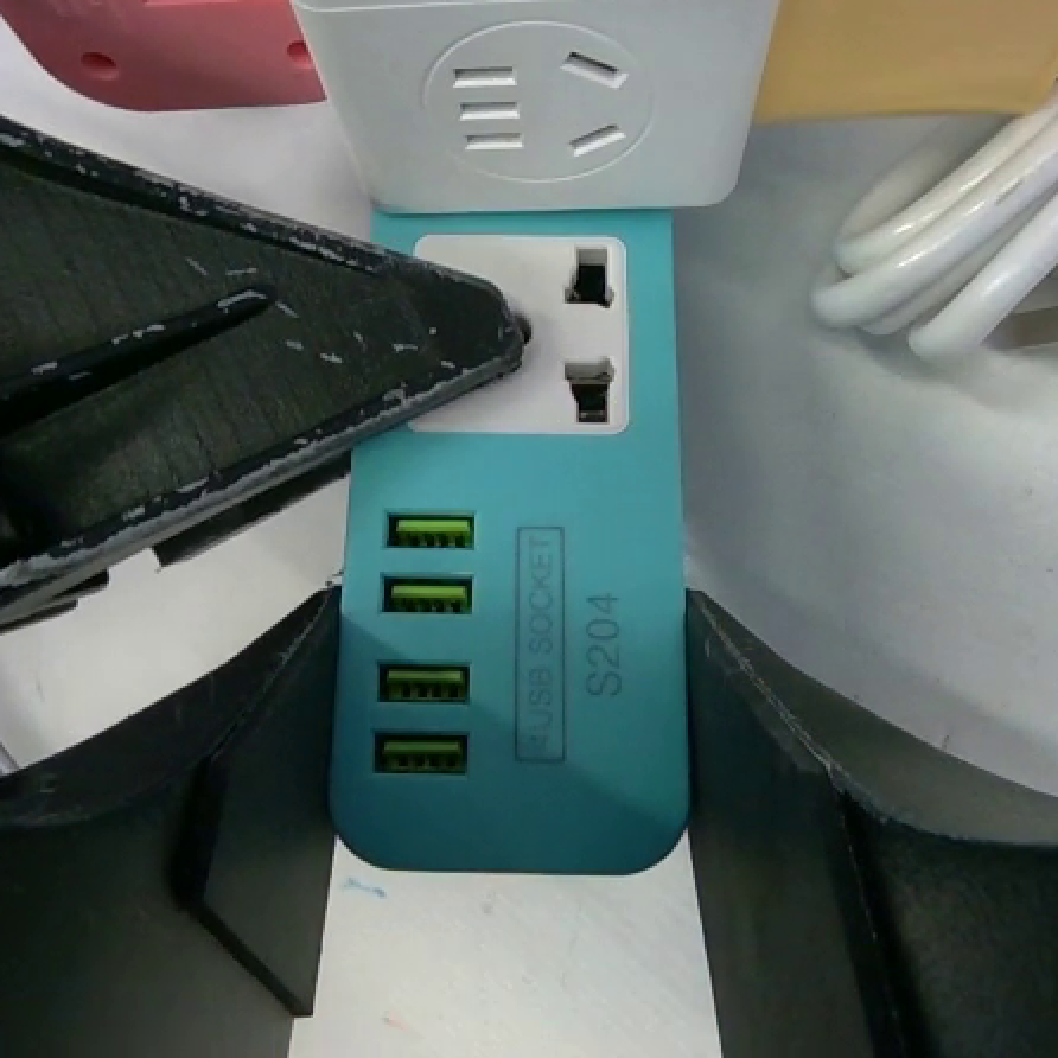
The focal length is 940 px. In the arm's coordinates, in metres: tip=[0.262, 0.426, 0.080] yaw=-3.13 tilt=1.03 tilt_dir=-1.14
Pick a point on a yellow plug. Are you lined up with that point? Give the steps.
Yellow plug: pixel (912, 15)
Spot straight below the gripper: (513, 615)
Offset right in the image: about 0.061 m
Offset up in the image: about 0.080 m
Image right, in the arm's axes = (cos(yaw), sin(yaw)) = (cos(-3.13), sin(-3.13)) = (-1.000, -0.012)
Image up, in the arm's axes = (-sin(yaw), cos(yaw)) = (0.012, -1.000)
Move = offset right * image right + offset up * image up = 0.061 * (-1.000, -0.012) + 0.080 * (0.012, -1.000) = (-0.060, -0.081) m
Target = tip + move = (0.262, 0.426) + (-0.060, -0.081) = (0.202, 0.345) m
Length of the move = sqrt((-0.060)^2 + (-0.081)^2) = 0.101 m
Lined up (within 0.02 m)? 0.101 >= 0.02, so no
